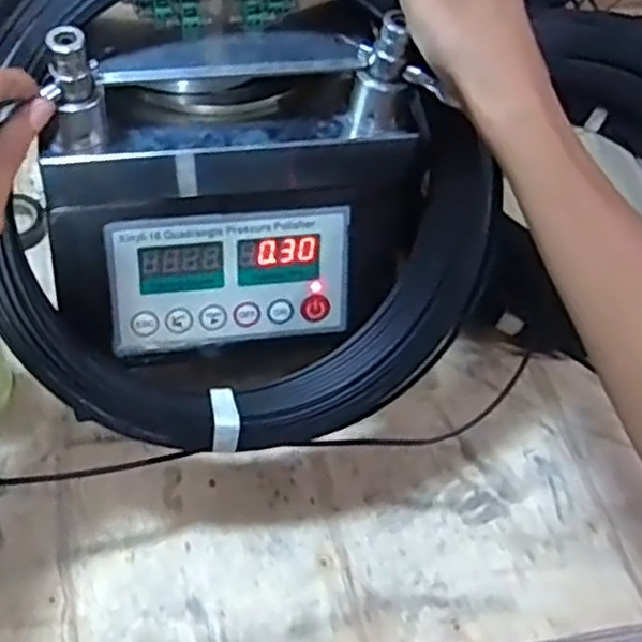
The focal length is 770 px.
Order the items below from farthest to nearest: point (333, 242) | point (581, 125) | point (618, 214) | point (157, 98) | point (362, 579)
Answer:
point (581, 125) > point (362, 579) > point (333, 242) > point (157, 98) > point (618, 214)

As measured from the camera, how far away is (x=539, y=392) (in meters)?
0.66

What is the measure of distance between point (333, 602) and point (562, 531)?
0.18 m

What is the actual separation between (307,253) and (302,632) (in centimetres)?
25.0

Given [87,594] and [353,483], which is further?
[353,483]

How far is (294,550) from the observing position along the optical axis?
0.56 m

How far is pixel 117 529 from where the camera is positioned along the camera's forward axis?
53.7 centimetres

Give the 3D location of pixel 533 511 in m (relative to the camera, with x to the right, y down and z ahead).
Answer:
(0.148, 0.135, 0.606)

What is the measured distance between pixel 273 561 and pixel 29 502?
17.7cm

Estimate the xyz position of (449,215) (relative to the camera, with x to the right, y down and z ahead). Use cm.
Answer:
(7.2, -6.3, 46.6)

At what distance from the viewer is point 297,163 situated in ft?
1.70

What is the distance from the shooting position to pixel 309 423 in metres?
0.48

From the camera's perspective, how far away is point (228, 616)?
1.729 ft

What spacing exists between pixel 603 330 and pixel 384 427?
0.892 feet

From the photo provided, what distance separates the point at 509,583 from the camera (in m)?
0.57

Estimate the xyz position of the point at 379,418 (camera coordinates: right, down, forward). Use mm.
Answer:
(41, 74, 623)

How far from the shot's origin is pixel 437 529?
584 millimetres

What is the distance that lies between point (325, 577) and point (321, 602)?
17 mm

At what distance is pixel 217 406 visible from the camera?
1.569 ft

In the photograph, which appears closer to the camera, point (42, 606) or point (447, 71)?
point (447, 71)

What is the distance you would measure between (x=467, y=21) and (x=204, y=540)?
1.233ft

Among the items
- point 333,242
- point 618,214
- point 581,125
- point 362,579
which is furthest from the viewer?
point 581,125
